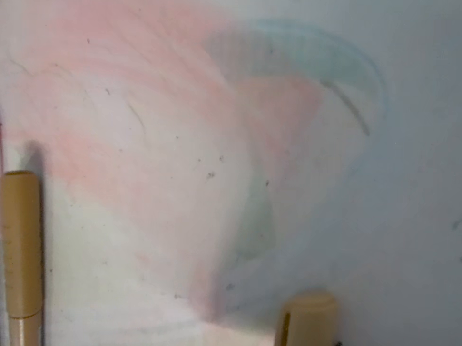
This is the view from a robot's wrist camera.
### From the image, estimate how long the gold-brown cap @ (20, 192) really is. Reply in plain English.
The span of the gold-brown cap @ (20, 192) along its longest direction is 2.3 inches.

### Taking depth into account, what's the distance between the gold pen @ (305, 331) and the gold-brown cap @ (20, 192)? Reply in plain English.
The vector from the gold pen @ (305, 331) to the gold-brown cap @ (20, 192) has a length of 4.7 inches.

### Which is further into the scene, the gold-brown cap @ (20, 192) or the gold pen @ (305, 331)? Reply in plain English.
Ranking the gold-brown cap @ (20, 192) and the gold pen @ (305, 331) by depth, the farther comes out as the gold-brown cap.

